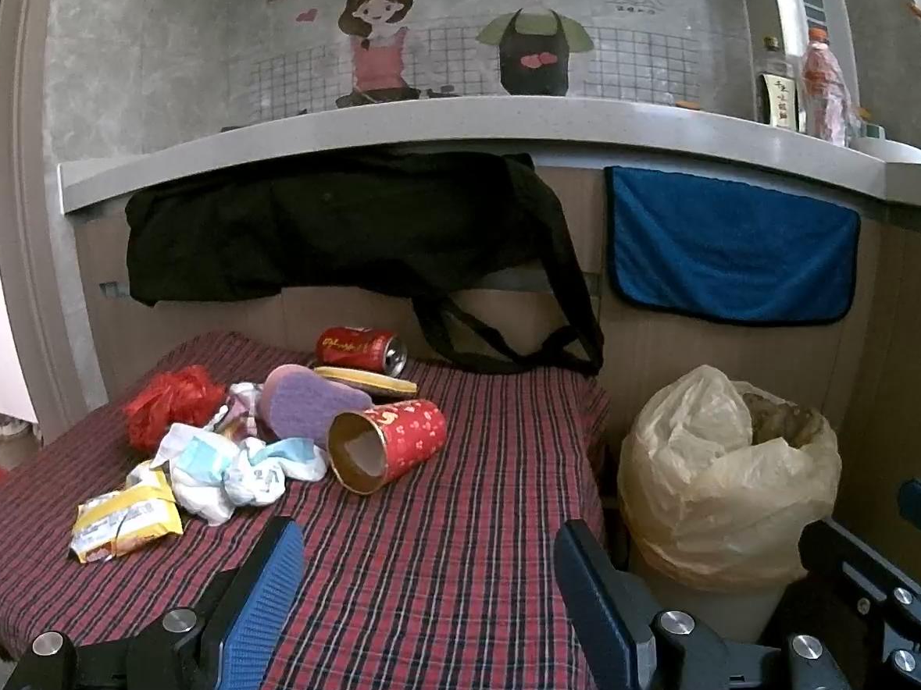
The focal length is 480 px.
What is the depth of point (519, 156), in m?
0.510
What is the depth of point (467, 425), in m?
0.482
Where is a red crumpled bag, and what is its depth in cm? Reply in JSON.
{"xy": [168, 402], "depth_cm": 38.6}
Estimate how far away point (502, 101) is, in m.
0.472
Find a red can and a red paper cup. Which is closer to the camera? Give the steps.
Red can: pixel (359, 347), depth ~ 57.7 cm
Red paper cup: pixel (388, 445), depth ~ 35.1 cm
Comparison: 35.1 < 57.7
Answer: red paper cup
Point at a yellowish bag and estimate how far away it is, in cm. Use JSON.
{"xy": [726, 488], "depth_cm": 34.1}
